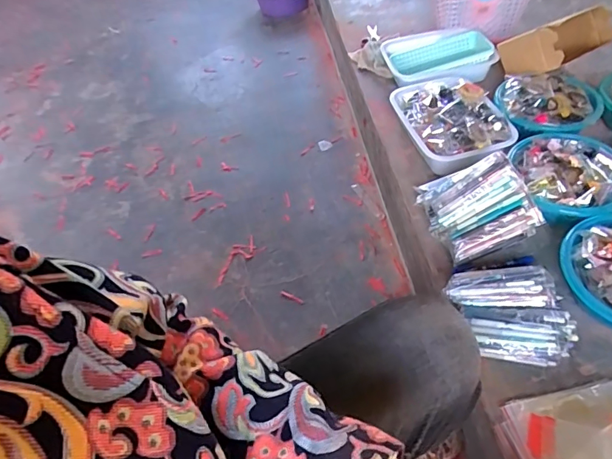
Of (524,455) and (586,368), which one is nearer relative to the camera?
(524,455)

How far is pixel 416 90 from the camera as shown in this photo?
40.65 inches

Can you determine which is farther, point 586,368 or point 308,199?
point 308,199

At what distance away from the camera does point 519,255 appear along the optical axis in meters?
0.80

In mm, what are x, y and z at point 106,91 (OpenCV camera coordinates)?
(-782, -545, 1772)

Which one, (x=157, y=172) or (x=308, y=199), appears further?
(x=157, y=172)

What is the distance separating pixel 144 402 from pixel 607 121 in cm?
108.2

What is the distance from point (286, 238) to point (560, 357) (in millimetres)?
683

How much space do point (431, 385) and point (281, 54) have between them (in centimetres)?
158.1

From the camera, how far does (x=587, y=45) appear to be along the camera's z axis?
1007 mm

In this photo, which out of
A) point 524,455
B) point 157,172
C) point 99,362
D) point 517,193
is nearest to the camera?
point 99,362

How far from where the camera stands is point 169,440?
8.86 inches

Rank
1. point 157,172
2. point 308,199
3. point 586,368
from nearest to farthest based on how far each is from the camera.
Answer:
1. point 586,368
2. point 308,199
3. point 157,172

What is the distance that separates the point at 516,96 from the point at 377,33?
0.58 meters

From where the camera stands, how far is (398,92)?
1039mm

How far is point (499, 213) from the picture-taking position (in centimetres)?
75.4

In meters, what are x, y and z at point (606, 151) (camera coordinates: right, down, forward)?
(0.594, -0.154, 0.830)

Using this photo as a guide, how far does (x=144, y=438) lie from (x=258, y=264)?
2.883 feet

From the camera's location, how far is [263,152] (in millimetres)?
1365

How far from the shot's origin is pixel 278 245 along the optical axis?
1.13 metres

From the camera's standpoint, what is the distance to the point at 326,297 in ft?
3.33

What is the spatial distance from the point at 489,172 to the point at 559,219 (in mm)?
171

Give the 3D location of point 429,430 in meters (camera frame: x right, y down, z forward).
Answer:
(0.117, 0.190, 0.417)
